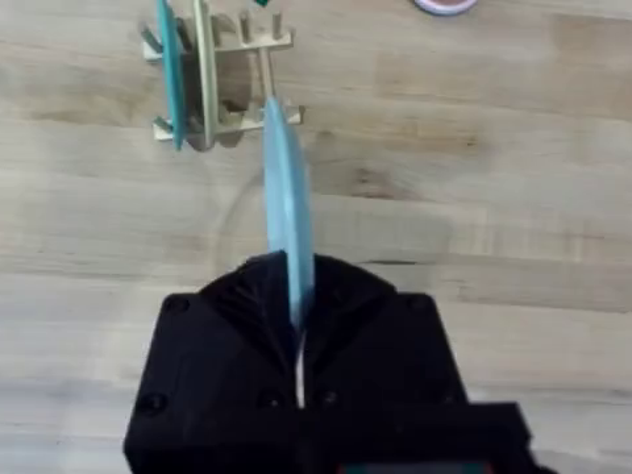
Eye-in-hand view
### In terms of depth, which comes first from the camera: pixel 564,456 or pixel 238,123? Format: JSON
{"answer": "pixel 238,123"}

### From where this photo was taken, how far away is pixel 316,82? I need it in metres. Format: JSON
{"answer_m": 0.43}

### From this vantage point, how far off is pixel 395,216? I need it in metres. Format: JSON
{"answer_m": 0.45}

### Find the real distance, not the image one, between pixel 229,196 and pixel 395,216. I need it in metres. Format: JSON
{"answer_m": 0.15}

